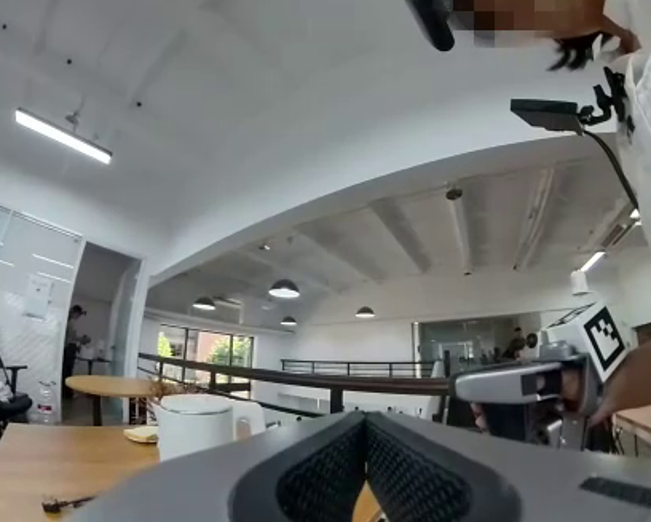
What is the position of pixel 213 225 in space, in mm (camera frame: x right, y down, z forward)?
(-1247, -404, 2610)

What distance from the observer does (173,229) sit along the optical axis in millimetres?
3451

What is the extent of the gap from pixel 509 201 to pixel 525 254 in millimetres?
2097

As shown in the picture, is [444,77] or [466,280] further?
[466,280]

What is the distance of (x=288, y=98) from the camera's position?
2539mm

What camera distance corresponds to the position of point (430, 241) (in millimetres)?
5384

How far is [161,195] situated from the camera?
3700 mm

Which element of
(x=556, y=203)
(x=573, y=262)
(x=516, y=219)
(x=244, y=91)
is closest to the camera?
(x=244, y=91)

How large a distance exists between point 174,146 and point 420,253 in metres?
5.616

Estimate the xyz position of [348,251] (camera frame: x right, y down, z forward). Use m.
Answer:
(0.563, -0.243, 5.904)

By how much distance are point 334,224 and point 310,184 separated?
120.16 inches

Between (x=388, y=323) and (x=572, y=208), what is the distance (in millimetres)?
5401

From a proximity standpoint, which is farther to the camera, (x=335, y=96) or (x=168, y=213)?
(x=168, y=213)

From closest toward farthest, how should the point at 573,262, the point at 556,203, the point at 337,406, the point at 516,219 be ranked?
the point at 337,406 → the point at 556,203 → the point at 516,219 → the point at 573,262

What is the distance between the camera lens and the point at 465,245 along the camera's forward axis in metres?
4.775

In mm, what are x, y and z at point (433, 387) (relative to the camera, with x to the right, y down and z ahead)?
(488, 576, 935)

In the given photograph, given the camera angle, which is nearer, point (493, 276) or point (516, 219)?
point (516, 219)

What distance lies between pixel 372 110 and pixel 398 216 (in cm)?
299.8

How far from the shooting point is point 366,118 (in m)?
1.831

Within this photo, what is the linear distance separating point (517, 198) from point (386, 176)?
339.8 cm

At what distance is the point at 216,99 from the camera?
2.558m

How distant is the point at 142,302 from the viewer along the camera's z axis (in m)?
3.207

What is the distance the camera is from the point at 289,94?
2.506 metres
